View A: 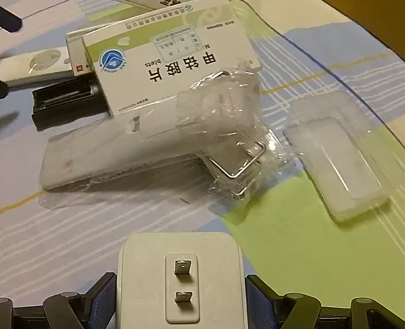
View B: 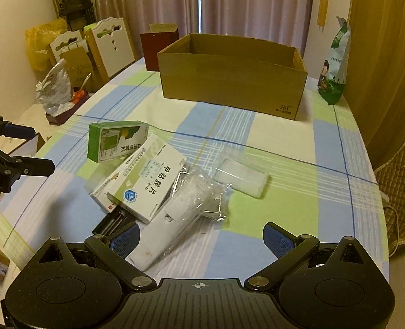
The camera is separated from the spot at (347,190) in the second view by 298 millimeters.
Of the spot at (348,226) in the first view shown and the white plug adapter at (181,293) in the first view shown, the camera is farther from the spot at (348,226) in the first view shown.
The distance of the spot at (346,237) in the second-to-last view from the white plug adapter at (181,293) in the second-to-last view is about 128 millimeters.
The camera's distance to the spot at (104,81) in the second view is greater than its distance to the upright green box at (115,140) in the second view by 793 millimeters.
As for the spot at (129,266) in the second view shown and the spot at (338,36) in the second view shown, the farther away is the spot at (338,36) in the second view shown.
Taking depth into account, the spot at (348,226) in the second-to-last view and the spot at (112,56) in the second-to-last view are 199 millimeters apart.
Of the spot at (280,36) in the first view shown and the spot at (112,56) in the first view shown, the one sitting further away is the spot at (280,36) in the first view shown.
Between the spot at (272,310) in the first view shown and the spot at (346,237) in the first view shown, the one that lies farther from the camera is the spot at (346,237) in the first view shown.
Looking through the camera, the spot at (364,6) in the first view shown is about 316 millimeters away.
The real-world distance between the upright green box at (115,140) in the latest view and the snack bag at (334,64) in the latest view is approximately 578 millimeters.
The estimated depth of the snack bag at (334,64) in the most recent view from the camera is 420 millimeters.
